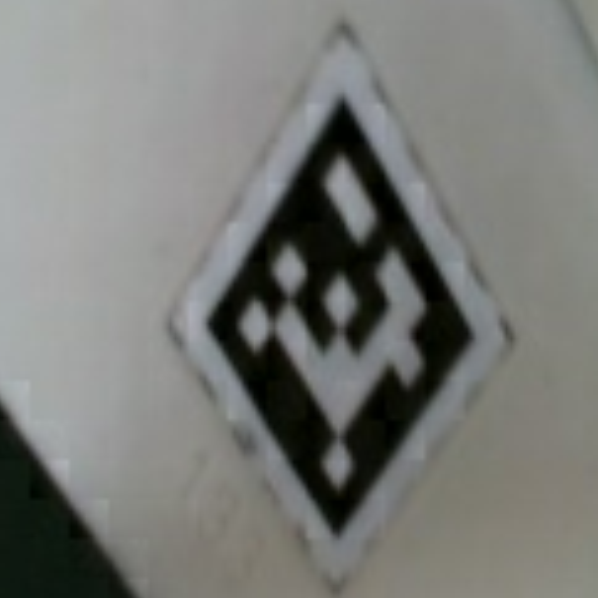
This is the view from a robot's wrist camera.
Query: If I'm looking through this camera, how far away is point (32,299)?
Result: It's roughly 8.0 cm from the lens.
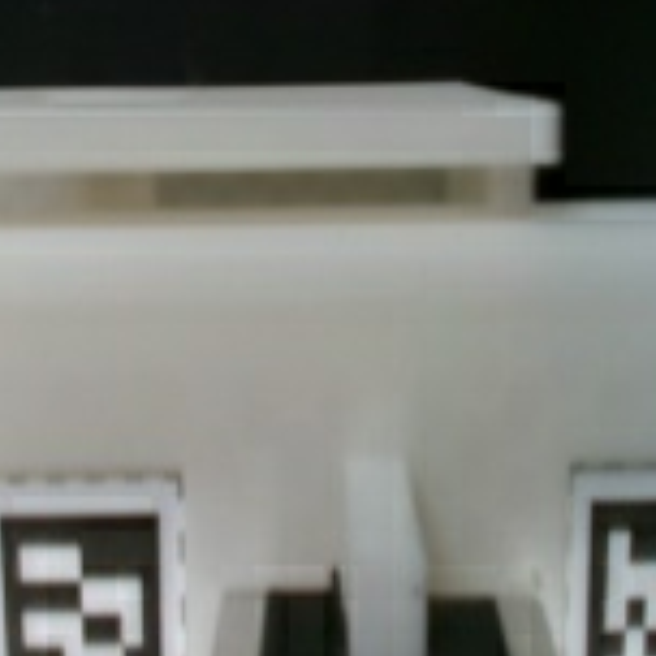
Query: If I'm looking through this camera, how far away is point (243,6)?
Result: It's roughly 13.3 cm from the lens.
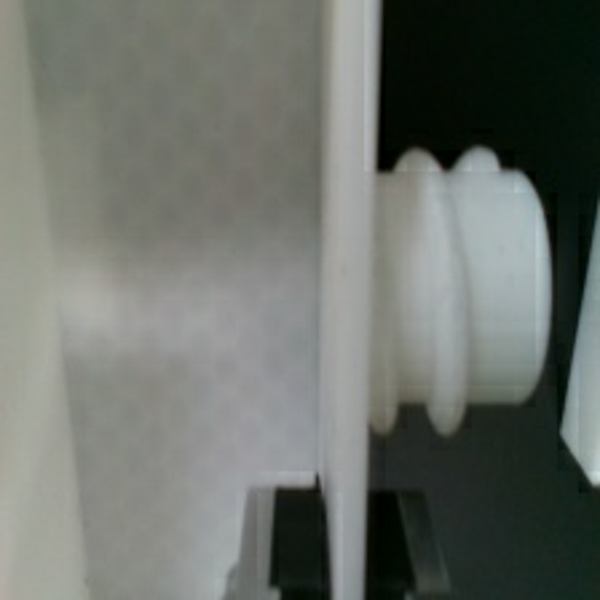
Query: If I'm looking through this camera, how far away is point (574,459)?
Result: It's roughly 10.6 cm from the lens.
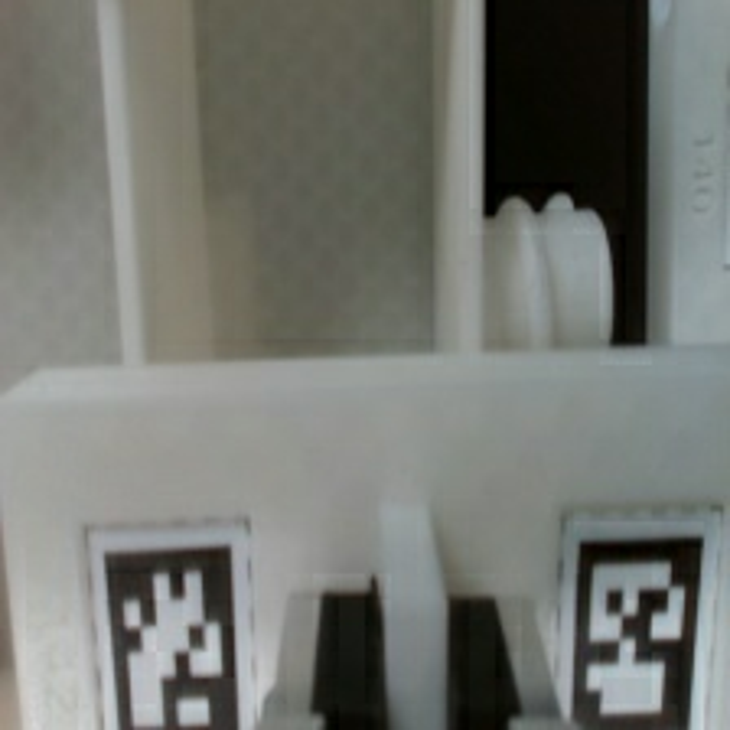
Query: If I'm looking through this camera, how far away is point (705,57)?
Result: It's roughly 11.6 cm from the lens.
